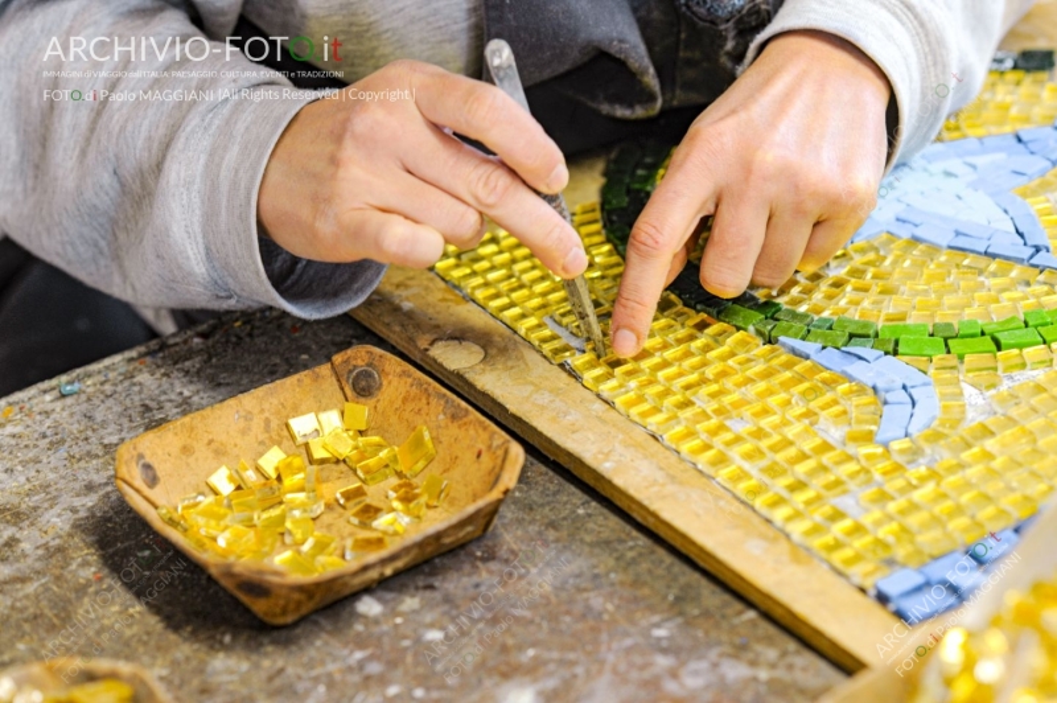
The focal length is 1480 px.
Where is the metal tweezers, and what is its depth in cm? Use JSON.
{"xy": [572, 286], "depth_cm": 53.3}
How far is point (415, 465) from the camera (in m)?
0.487
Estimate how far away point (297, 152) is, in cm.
51.1
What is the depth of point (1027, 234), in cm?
57.0
